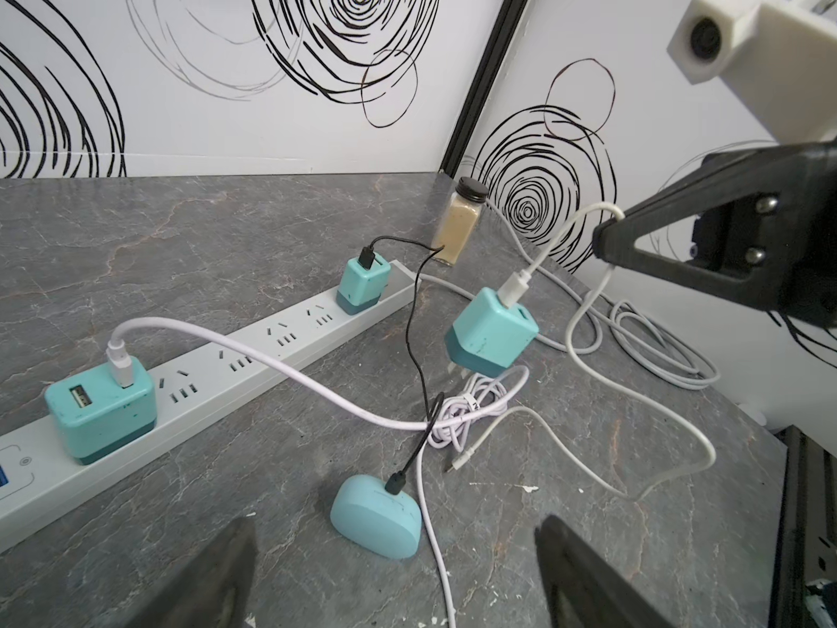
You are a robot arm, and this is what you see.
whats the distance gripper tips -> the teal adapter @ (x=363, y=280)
The teal adapter @ (x=363, y=280) lies roughly 23.4cm from the fingertips.
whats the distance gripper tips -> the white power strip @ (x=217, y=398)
The white power strip @ (x=217, y=398) lies roughly 19.4cm from the fingertips.
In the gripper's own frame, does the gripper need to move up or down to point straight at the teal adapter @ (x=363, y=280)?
For pointing at the teal adapter @ (x=363, y=280), the required vertical shift in the end effector's frame is down.
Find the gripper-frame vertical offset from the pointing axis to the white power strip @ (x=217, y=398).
In gripper coordinates, the vertical correction needed to align with the white power strip @ (x=217, y=398) is 6.6cm down.
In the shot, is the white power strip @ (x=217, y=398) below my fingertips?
No.
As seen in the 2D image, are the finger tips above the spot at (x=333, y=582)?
Yes.
